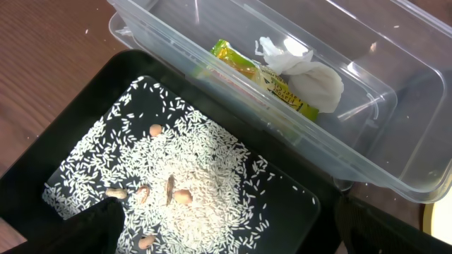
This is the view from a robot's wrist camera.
What lateral correction lines the TCP up with the black tray @ (84, 99)?
(A) right 14 centimetres
(B) left 14 centimetres
-> (B) left 14 centimetres
Are my fingertips within 30 centimetres of the rice @ (191, 184)?
(A) Yes
(B) No
-> (A) Yes
How far in front of the end effector tip, along its axis, is the black tray @ (84, 99)?
(A) 8 centimetres
(B) 14 centimetres
-> (B) 14 centimetres
